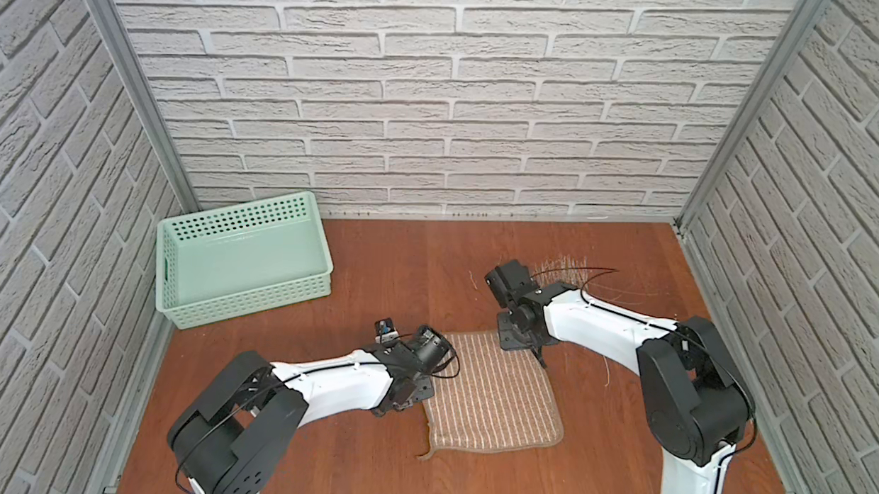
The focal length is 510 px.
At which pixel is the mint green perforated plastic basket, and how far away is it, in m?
(264, 254), 1.179 m
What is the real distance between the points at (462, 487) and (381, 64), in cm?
77.0
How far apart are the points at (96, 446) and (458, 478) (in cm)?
63.6
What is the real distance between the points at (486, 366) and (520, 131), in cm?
49.7
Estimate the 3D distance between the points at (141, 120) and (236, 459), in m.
0.816
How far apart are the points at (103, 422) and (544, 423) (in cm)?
78.8
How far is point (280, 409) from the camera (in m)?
0.482
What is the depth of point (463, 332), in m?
1.037
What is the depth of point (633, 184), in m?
1.201
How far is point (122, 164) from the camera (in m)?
0.966
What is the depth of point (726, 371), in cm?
54.0
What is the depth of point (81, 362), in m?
0.851
